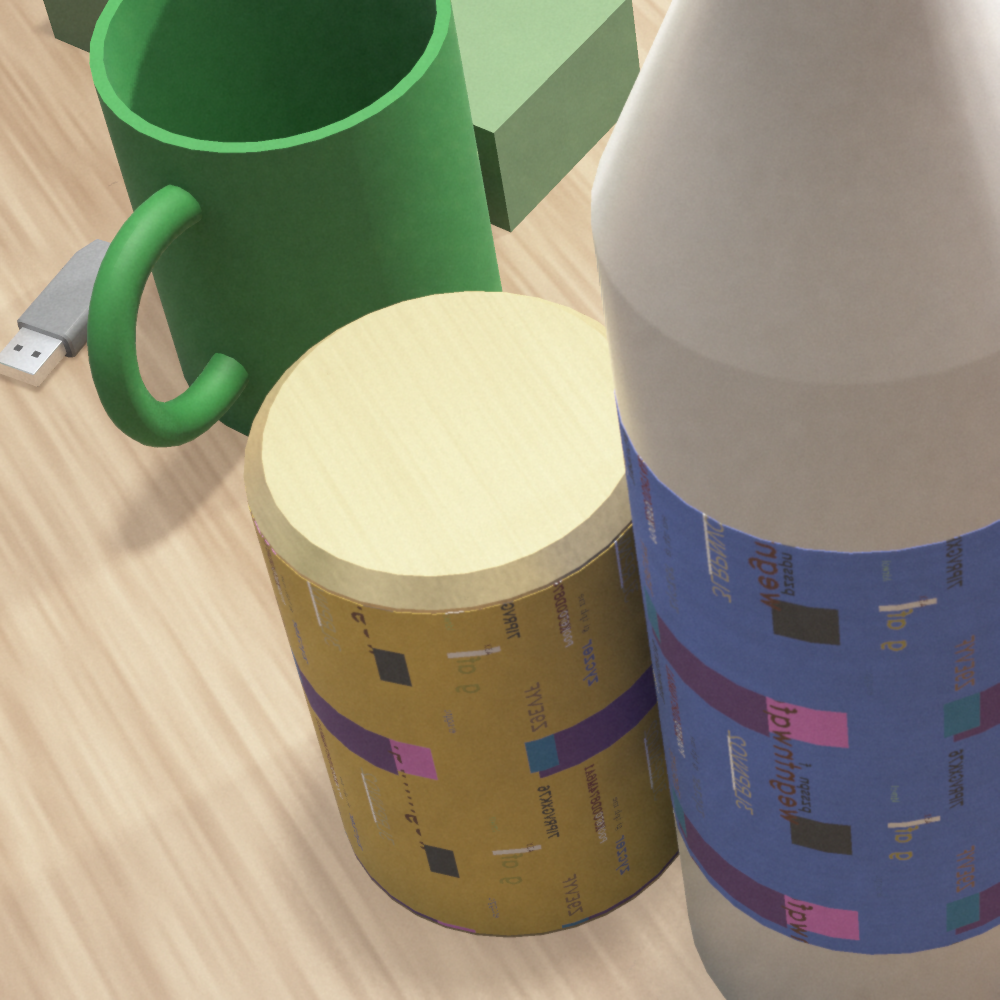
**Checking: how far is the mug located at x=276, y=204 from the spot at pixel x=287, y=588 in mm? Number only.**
122

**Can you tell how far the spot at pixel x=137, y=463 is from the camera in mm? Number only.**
645

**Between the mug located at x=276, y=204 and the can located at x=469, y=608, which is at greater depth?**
mug

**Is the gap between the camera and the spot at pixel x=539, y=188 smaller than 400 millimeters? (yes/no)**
no

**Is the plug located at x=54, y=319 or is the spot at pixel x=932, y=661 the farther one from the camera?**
plug located at x=54, y=319

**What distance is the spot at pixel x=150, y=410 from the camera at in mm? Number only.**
597

